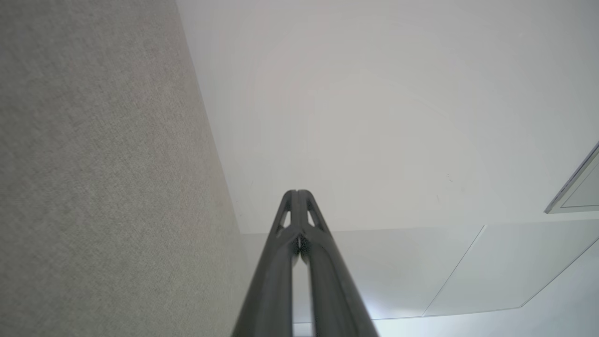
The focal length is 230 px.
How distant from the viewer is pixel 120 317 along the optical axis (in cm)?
18.4

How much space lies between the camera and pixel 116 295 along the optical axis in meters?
0.181

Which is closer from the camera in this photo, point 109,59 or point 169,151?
point 109,59

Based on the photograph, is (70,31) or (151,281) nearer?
(70,31)

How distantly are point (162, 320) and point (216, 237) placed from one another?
176 mm

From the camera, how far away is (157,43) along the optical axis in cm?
25.6

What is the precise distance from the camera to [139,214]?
0.210m

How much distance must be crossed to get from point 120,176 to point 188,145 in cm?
13.0

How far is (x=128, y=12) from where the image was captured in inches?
8.20

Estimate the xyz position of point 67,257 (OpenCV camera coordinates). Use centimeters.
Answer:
(-14.9, 6.3, 14.3)

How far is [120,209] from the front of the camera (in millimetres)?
188

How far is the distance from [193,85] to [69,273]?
279 millimetres

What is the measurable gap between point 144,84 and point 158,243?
16.2 cm

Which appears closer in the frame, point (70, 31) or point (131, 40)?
point (70, 31)

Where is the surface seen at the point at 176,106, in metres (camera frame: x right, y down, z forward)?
(-0.152, -0.068, 0.288)

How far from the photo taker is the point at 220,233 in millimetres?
428

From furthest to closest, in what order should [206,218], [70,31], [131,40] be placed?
1. [206,218]
2. [131,40]
3. [70,31]

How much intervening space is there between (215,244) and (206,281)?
0.064 m

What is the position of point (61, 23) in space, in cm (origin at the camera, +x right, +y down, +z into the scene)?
(-15.5, -9.0, 14.2)

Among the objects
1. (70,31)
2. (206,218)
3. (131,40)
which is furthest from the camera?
(206,218)

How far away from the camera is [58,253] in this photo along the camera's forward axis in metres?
0.137

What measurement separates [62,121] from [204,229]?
24.7cm

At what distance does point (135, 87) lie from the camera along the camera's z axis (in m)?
0.215
